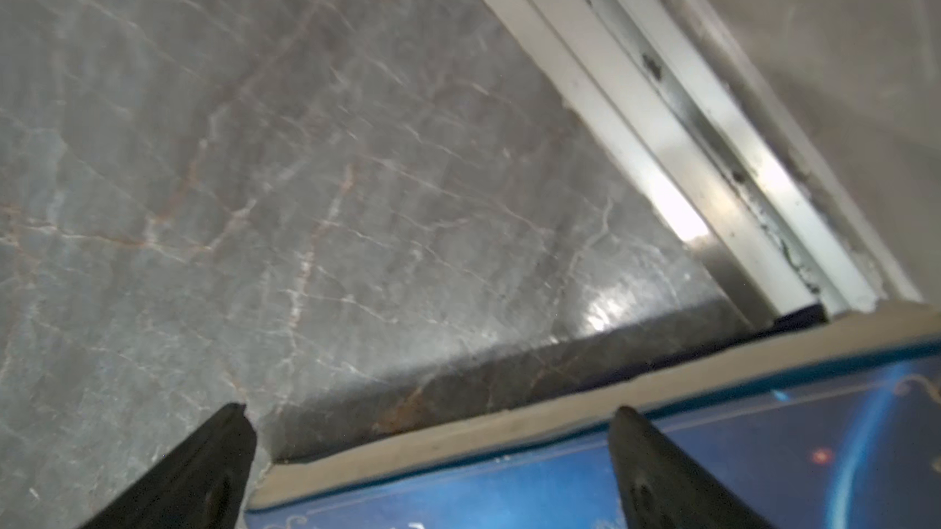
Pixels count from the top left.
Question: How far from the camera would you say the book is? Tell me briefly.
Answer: Maybe 94 millimeters.

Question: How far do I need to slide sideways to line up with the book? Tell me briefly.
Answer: About 101 millimeters right.

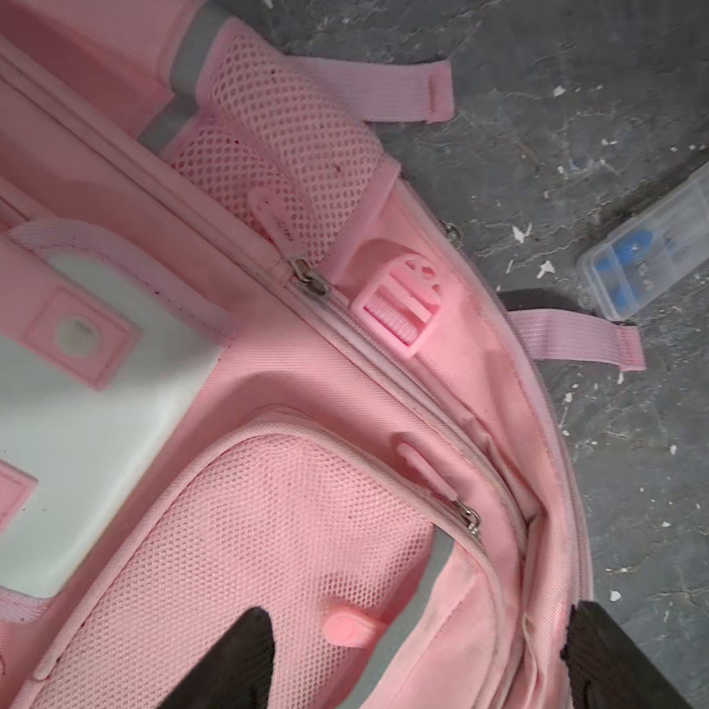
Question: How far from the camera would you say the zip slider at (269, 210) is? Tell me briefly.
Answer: Maybe 172 millimeters.

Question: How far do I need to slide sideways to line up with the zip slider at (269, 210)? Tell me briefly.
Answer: About 56 millimeters left.

